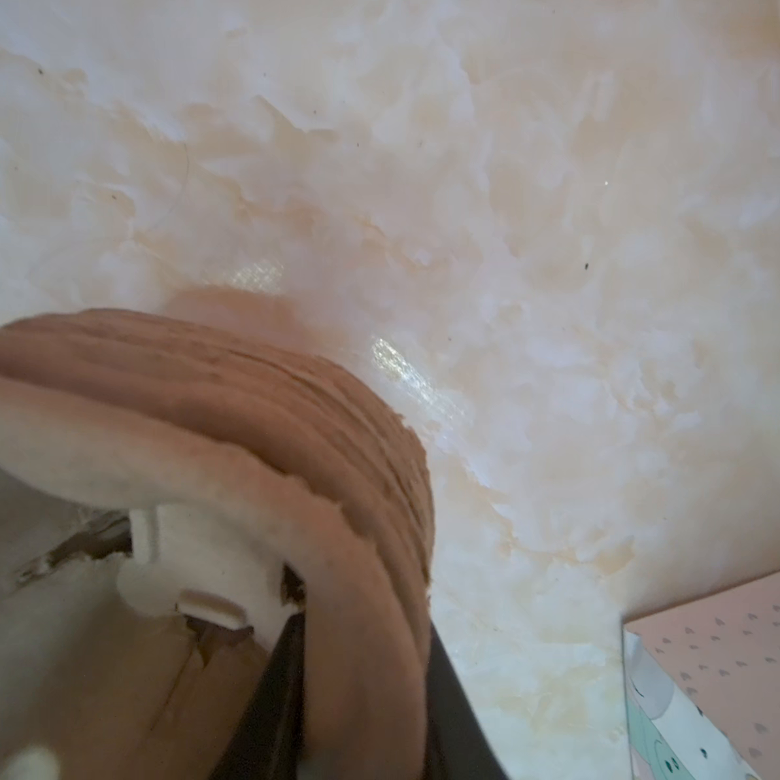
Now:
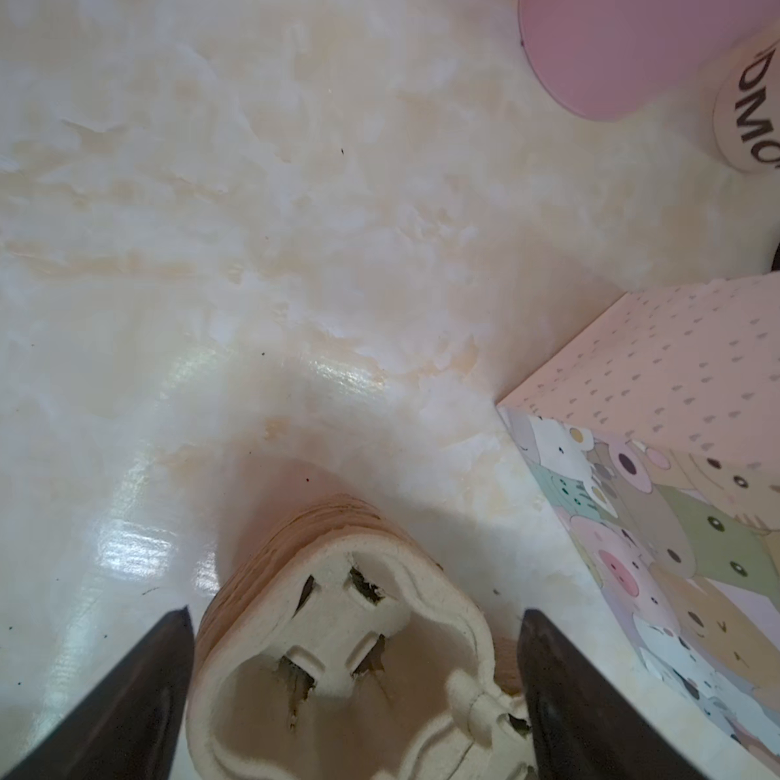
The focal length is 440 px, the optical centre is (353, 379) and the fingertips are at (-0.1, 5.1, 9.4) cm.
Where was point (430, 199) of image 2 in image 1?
[663, 363]
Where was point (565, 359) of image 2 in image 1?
[730, 611]
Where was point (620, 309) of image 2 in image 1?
out of view
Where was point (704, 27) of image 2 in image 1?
out of view
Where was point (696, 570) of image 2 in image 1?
out of view
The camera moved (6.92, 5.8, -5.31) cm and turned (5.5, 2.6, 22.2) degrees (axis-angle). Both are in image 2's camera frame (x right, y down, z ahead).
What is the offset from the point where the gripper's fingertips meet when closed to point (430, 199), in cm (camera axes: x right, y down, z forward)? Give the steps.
Same point in image 1: (663, 363)
Lens distortion: small
With the camera's turn undone = (663, 363) rotated by (-5.5, -2.6, -22.2) degrees = (612, 296)
Disparity in x = 612 - 430 = 182 px
Pixels from centre = 612 - 353 = 259 px
Depth = (focal length × move right - pixels from centre × move ahead) / disparity = (440 × 6.92 - 259 × (-5.31)) / 182 = (3044.8 - (-1375.29)) / 182 = 4420.09 / 182 = 24.3 cm
Right of the camera ≈ 4.2 cm
Down from the camera ≈ -9.3 cm
Offset = (right, down, depth) - fingertips = (4.2, -9.3, 24.3) - (-0.1, 5.1, 9.4) = (4.3, -14.4, 14.9) cm
If I closed now, would that point be between the fingertips? no
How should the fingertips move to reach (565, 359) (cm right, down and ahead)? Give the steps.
Same point in image 1: (730, 611)
Lens distortion: small
With the camera's turn undone = (730, 611) rotated by (-5.5, -2.6, -22.2) degrees = (777, 496)
Disparity in x = 777 - 565 = 212 px
Pixels from centre = 777 - 353 = 424 px
Depth = (focal length × move right - pixels from centre × move ahead) / disparity = (440 × 6.92 - 424 × (-5.31)) / 212 = (3044.8 - (-2251.44)) / 212 = 5296.24 / 212 = 25.0 cm
Right of the camera = (x - centre x) × depth / focal length = (565 - 353) × 25.0 / 440 = 12.0 cm
Down from the camera = (y - centre y) × depth / focal length = (359 - 379) × 25.0 / 440 = -1.1 cm
Offset = (right, down, depth) - fingertips = (12.0, -1.1, 25.0) - (-0.1, 5.1, 9.4) = (12.1, -6.2, 15.6) cm
If I closed now, would that point be between the fingertips? no
